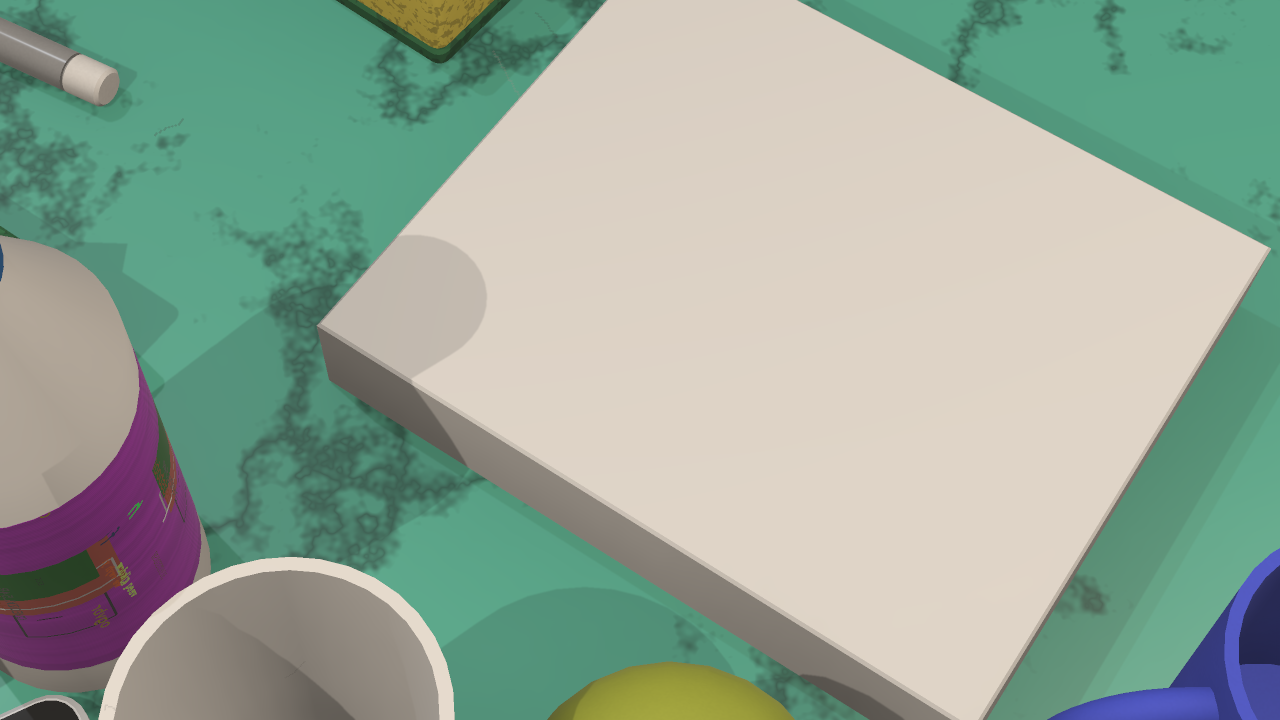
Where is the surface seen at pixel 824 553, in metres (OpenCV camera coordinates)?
(0.044, 0.047, 0.477)

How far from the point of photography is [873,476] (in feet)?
1.599

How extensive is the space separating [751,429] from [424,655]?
0.406 feet

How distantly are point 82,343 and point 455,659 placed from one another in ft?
0.456

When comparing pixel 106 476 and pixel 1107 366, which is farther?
pixel 1107 366

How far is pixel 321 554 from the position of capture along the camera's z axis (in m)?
0.506

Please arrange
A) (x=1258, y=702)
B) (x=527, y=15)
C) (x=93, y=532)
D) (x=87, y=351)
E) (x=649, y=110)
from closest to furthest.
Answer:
(x=87, y=351) < (x=93, y=532) < (x=1258, y=702) < (x=649, y=110) < (x=527, y=15)

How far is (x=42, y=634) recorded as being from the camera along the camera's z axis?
45.4 cm

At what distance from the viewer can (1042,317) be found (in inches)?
20.14

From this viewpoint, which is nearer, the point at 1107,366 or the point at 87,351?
the point at 87,351

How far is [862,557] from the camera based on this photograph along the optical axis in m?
0.476

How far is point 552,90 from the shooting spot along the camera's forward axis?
544mm

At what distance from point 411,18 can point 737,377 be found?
156mm

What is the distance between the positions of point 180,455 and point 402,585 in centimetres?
7.0

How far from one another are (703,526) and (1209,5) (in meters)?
0.250

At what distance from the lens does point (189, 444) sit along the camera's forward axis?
52.1 cm

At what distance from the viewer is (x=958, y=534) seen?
1.575 feet

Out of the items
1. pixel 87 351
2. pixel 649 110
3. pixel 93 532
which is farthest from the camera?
pixel 649 110

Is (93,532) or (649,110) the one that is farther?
(649,110)

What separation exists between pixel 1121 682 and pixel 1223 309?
0.101 metres

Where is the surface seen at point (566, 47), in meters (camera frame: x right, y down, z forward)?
(-0.020, -0.087, 0.552)

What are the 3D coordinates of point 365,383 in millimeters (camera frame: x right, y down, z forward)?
(-72, 6, 517)

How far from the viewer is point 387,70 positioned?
0.584 meters
